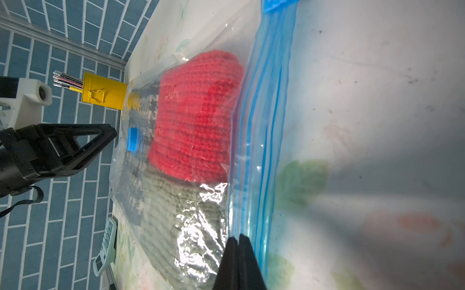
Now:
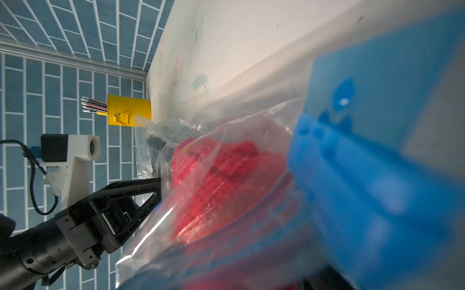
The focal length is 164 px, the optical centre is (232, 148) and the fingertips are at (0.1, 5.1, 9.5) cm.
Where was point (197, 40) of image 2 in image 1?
[183, 16]
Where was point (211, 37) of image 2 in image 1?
[194, 11]
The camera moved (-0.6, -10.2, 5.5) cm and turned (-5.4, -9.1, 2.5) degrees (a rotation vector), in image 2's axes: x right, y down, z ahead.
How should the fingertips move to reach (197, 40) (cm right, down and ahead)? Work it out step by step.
Same point in image 1: (183, 16)
Lens distortion: small, but non-square pixels can throw off triangulation
Depth ≈ 21.3 cm
Right of the camera ≈ -4.6 cm
Down from the camera ≈ -13.3 cm
Offset = (right, down, depth) − fingertips = (-4.6, -13.3, 21.3) − (0.1, 5.1, 9.5) = (-4.7, -18.4, 11.8) cm
Would closing now pinch that exact spot? no
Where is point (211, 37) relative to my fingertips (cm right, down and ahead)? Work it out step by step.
Same point in image 1: (194, 11)
Lens distortion: small, but non-square pixels can throw off triangulation
Depth ≈ 18.1 cm
Right of the camera ≈ -2.4 cm
Down from the camera ≈ -11.6 cm
Offset = (right, down, depth) − fingertips = (-2.4, -11.6, 18.1) − (0.1, 5.1, 9.5) = (-2.5, -16.7, 8.6) cm
Would closing now pinch that exact spot? no
